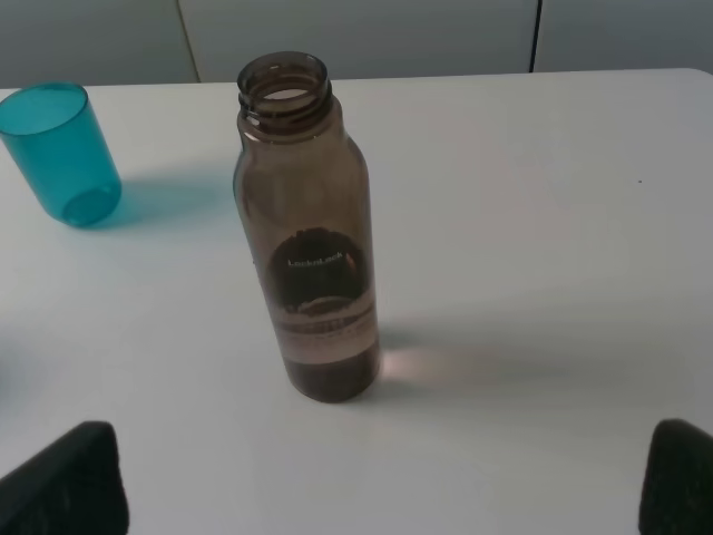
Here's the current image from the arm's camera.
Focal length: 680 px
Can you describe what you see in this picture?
An open, translucent brown bottle and a teal cup stand on a white table, with dark gripper fingers at the lower corners and grey panels behind.

Determine whether the bottle located at (311, 256) or the surface at (175, 422) is closer to the camera.
The bottle located at (311, 256)

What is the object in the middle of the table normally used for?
It is used for holding and carrying water or other drinks.

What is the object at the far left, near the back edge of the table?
A teal translucent cup

Please report the distance between the lens and the surface at (292, 420). Give it in mm. Roughly is fine.
412 mm

